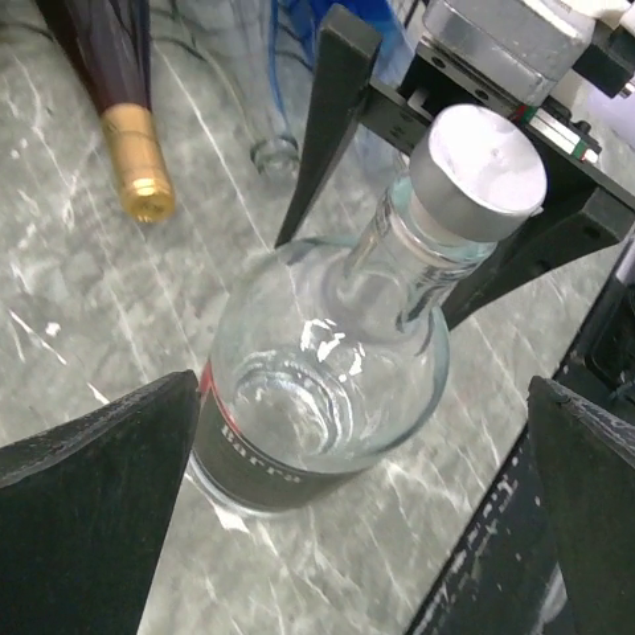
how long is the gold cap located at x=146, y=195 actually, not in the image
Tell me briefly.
around 70 mm
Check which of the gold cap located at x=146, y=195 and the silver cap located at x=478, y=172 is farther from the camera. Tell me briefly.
The gold cap, I'd say.
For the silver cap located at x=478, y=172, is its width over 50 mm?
No.
